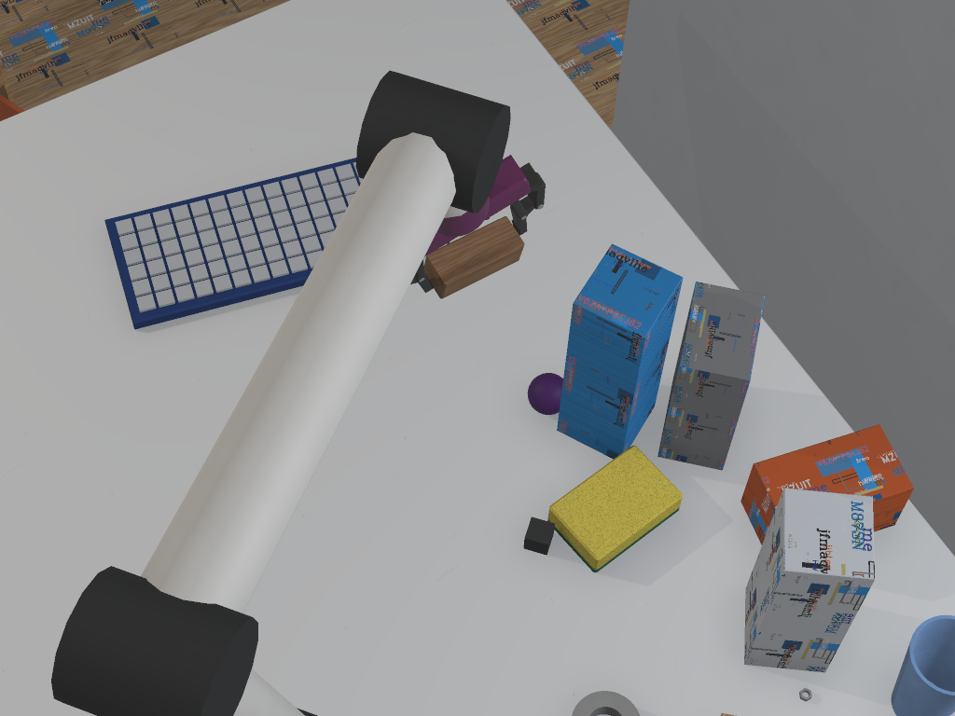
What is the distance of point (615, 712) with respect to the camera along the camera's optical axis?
1.473 m

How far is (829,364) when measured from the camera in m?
2.236

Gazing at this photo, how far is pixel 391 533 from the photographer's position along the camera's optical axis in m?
1.569

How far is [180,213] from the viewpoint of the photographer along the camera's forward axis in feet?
5.673

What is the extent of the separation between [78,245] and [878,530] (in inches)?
32.52

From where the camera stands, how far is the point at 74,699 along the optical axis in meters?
0.854

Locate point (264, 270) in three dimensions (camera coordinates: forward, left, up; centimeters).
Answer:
(169.5, 20.9, 8.6)

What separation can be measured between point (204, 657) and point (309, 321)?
0.222 metres

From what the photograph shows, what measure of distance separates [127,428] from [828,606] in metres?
0.667

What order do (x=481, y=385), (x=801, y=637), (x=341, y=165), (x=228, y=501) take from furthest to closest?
(x=341, y=165), (x=481, y=385), (x=801, y=637), (x=228, y=501)

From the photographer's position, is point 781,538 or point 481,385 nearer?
point 781,538

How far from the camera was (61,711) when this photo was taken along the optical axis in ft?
4.838

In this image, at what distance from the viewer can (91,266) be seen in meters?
1.714

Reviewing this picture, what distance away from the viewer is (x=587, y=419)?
5.184 ft

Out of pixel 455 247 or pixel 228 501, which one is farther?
pixel 455 247

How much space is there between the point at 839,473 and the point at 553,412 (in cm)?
27.0

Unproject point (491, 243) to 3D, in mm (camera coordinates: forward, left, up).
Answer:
(1341, -11, 89)

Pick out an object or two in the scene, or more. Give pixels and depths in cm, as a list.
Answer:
- keyboard [228, 242]: 171.1 cm
